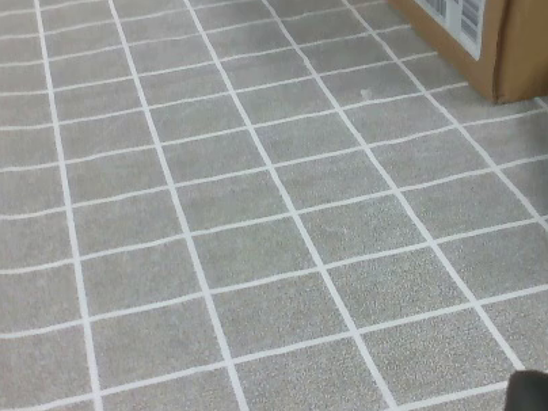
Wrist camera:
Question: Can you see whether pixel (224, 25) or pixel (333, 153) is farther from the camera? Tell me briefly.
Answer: Pixel (224, 25) is further.

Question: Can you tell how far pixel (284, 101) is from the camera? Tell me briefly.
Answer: I'd estimate 17.8 inches.

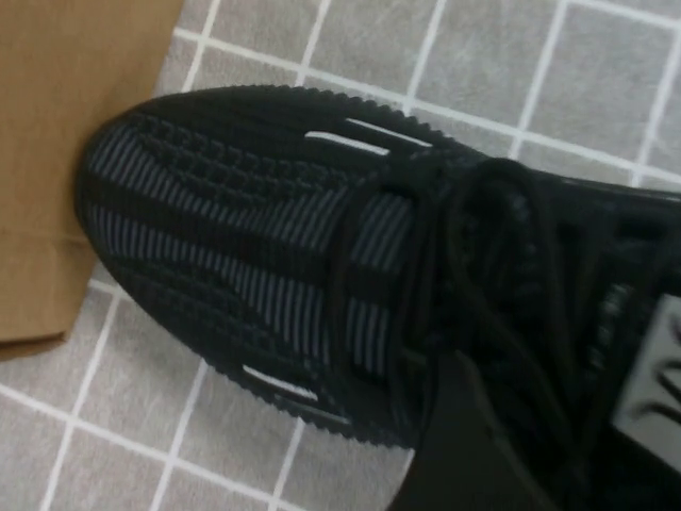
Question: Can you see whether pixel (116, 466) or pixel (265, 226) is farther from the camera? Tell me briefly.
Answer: Pixel (116, 466) is further.

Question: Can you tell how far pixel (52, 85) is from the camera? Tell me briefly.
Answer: I'd estimate 7.1 inches.

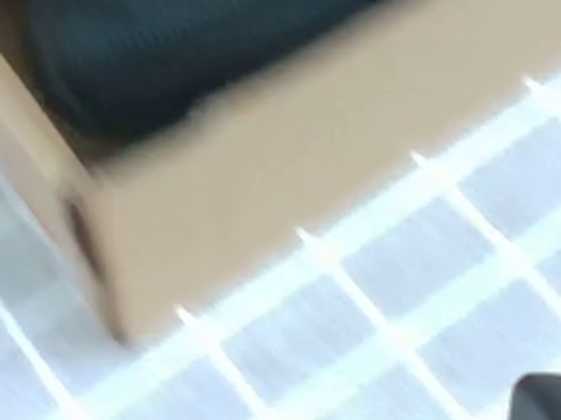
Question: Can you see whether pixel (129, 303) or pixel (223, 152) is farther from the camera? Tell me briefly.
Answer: Pixel (129, 303) is further.

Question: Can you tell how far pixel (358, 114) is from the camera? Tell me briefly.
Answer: I'd estimate 14.2 inches.

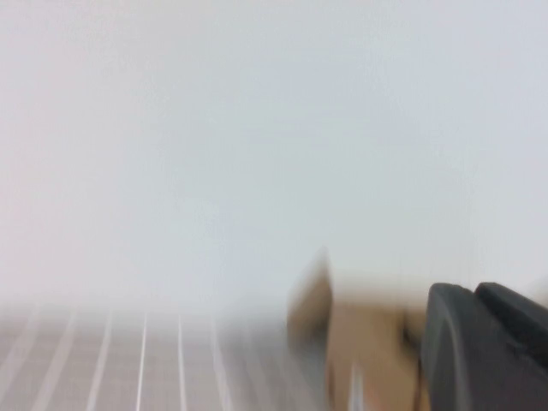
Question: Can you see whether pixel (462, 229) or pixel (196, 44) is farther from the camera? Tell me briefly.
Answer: Pixel (462, 229) is further.

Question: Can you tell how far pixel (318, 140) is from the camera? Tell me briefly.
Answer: I'd estimate 24.2 inches.

